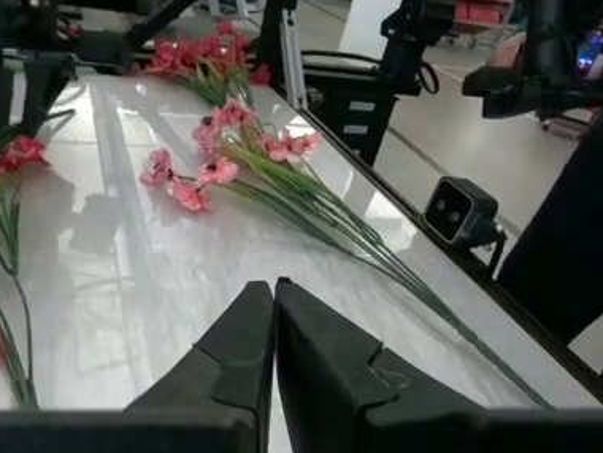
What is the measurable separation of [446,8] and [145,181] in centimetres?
63.3

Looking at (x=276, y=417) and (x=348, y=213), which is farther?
(x=348, y=213)

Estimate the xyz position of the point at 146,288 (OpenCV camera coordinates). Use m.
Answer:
(-0.098, 0.039, 0.314)

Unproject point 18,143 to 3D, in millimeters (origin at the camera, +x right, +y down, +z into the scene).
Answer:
(-226, -66, 381)

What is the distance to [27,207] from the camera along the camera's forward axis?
1.151 ft

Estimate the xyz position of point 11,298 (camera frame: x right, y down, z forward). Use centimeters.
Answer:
(-16.7, 4.2, 27.6)

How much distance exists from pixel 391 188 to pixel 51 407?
387mm

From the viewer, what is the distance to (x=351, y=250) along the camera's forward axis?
415 millimetres

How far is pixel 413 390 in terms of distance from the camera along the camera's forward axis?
0.065 m

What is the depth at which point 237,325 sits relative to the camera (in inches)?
3.24

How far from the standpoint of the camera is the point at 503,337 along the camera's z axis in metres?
0.370

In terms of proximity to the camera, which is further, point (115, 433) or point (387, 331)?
point (387, 331)

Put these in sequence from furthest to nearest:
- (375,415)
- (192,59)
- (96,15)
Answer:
(96,15) > (192,59) > (375,415)

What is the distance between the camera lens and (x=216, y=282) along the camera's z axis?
1.105 ft

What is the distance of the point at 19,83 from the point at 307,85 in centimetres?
50.5

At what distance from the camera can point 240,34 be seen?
2.449 feet

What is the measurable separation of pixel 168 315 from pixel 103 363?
0.052 m

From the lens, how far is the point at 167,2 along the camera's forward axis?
2.248ft

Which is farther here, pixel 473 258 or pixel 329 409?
pixel 473 258

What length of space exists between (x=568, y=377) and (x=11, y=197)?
1.303 feet

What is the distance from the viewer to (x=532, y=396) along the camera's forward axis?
12.84 inches

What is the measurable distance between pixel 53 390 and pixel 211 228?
0.596 feet

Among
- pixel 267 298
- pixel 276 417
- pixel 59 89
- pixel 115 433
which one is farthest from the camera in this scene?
pixel 59 89
